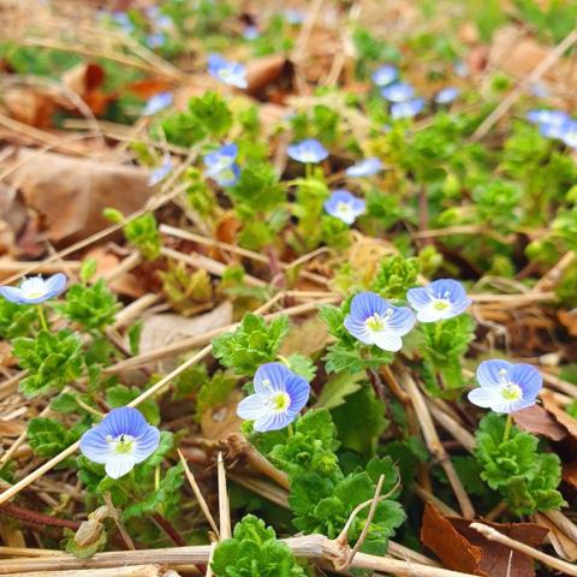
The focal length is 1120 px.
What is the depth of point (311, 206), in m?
0.207
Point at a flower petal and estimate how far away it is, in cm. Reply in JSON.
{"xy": [124, 422], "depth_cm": 15.1}
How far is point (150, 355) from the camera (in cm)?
18.1
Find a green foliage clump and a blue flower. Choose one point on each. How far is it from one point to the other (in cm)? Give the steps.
Green foliage clump: pixel (517, 468), depth ≈ 15.5 cm
Blue flower: pixel (120, 441), depth ≈ 15.1 cm
Gap across the image ≈ 5.4 cm
Depth gap = 15.5 − 15.1 = 0.4 cm
Total distance = √(gap across the image² + depth gap²) = √(5.4² + 0.4²) = 5.4 cm
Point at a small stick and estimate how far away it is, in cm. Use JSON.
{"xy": [438, 446], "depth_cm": 17.1}
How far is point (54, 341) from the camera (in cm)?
16.5
